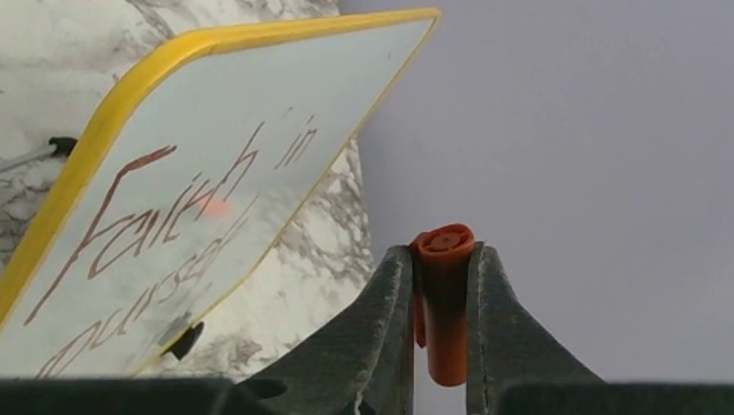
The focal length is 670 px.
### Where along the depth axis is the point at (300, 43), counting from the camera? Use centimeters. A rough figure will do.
Approximately 25 centimeters.

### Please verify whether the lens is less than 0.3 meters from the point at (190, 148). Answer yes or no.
Yes

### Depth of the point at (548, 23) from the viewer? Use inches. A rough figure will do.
Maybe 35 inches.

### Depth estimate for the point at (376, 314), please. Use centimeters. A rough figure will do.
Somewhere near 10 centimeters.

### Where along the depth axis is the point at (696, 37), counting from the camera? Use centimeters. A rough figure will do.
Its depth is about 81 centimeters.

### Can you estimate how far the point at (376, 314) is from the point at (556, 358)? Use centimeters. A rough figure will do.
It's about 3 centimeters.

